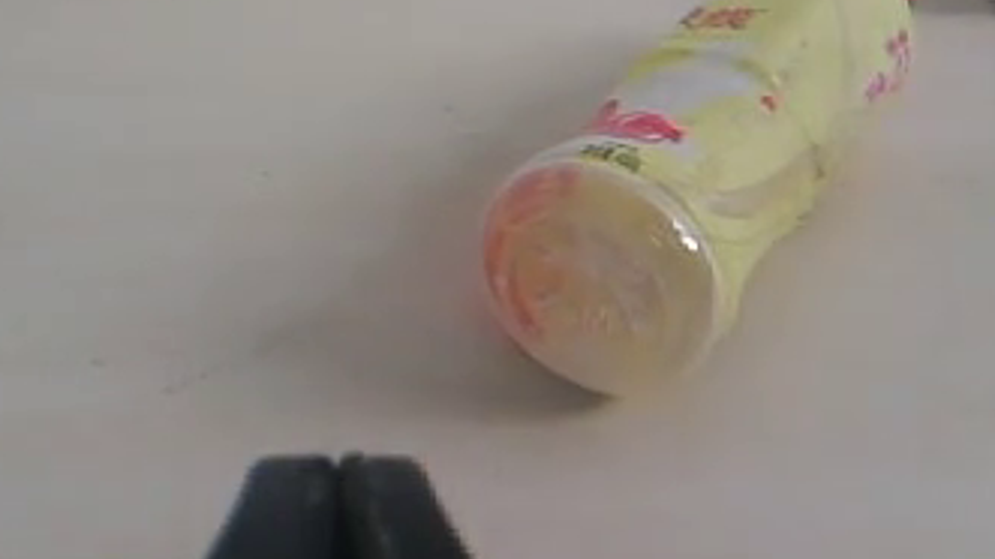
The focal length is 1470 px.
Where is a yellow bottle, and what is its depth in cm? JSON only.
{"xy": [623, 241], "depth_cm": 32.6}
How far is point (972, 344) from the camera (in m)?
0.39
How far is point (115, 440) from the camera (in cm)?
35.6
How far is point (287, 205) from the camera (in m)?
0.44
